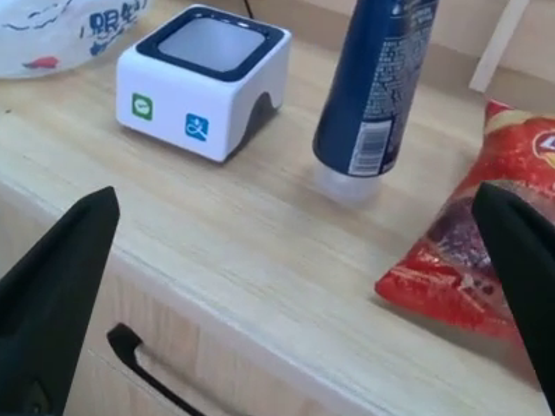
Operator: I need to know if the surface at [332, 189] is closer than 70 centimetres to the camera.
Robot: yep
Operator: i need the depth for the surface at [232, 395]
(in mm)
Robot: ~275 millimetres
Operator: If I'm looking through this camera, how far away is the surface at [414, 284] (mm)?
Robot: ~235 millimetres
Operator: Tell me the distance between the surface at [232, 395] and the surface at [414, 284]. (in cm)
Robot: ~12.9 centimetres
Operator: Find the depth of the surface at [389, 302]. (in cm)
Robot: ~24.8 centimetres
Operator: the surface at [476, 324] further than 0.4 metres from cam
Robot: nope
